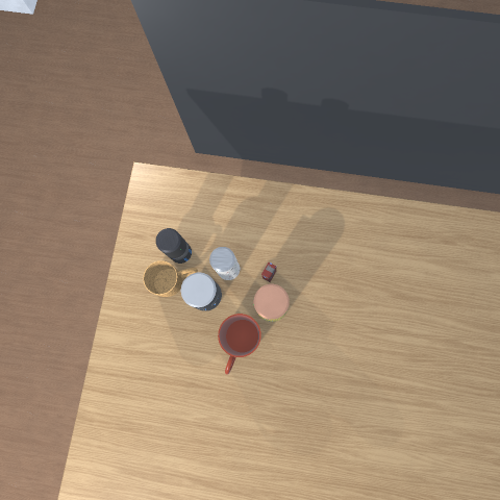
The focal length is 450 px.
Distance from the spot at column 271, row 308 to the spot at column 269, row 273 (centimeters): 9
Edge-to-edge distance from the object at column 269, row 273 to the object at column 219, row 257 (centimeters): 6
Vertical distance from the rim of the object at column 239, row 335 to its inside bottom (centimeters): 8
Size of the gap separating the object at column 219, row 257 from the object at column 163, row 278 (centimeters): 4
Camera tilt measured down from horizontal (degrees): 78
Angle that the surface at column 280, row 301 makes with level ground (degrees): 0
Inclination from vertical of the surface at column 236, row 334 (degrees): 90
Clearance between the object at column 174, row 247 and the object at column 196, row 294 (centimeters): 6
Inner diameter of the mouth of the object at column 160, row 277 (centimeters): 7
